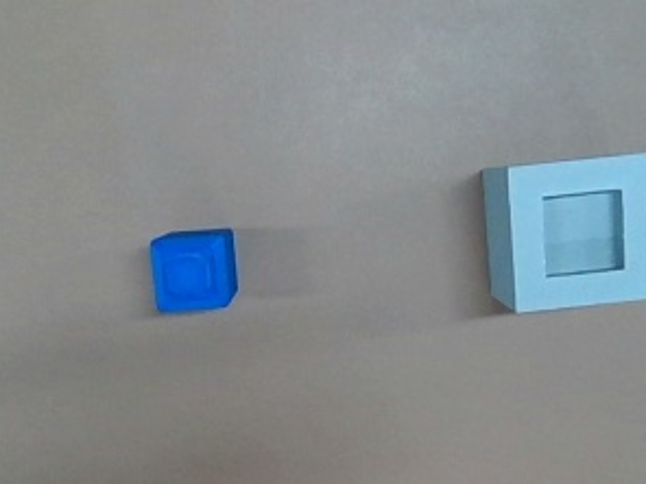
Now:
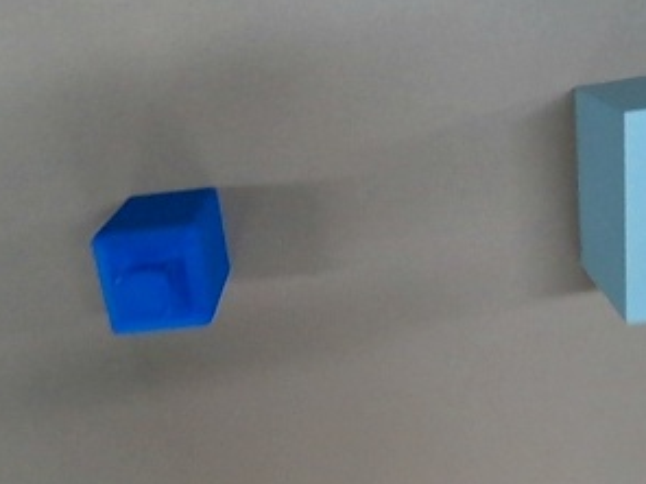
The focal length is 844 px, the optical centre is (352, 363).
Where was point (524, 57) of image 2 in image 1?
[448, 148]
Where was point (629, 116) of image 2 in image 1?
[511, 170]
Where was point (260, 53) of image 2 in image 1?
[269, 137]
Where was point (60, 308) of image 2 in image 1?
[108, 315]
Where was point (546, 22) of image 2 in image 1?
[462, 125]
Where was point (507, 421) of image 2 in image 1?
[440, 417]
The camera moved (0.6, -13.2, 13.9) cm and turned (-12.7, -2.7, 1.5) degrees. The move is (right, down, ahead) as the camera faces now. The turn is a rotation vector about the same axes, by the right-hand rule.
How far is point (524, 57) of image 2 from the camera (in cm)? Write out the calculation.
Match in image 1: (448, 148)
Lens distortion: small
With the camera's turn undone = (448, 148) rotated by (12.7, 2.7, -1.5) degrees = (490, -73)
Shift in y = -73 − 57 = -130 px
Pixels from centre = -73 − 363 = -436 px
Depth = (focal length × move down − pixels from centre × move ahead) / shift = (844 × (-13.2) − (-436) × 13.9) / (-130) = (-11140.8 − (-6060.4)) / (-130) = -5080.4 / (-130) = 39.1 cm
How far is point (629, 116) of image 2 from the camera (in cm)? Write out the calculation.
Match in image 1: (511, 170)
Lens distortion: small
With the camera's turn undone = (511, 170) rotated by (12.7, 2.7, -1.5) degrees = (559, -50)
Shift in y = -50 − 116 = -166 px
Pixels from centre = -50 − 363 = -413 px
Depth = (focal length × move down − pixels from centre × move ahead) / shift = (844 × (-13.2) − (-413) × 13.9) / (-166) = (-11140.8 − (-5740.7)) / (-166) = -5400.1 / (-166) = 32.5 cm
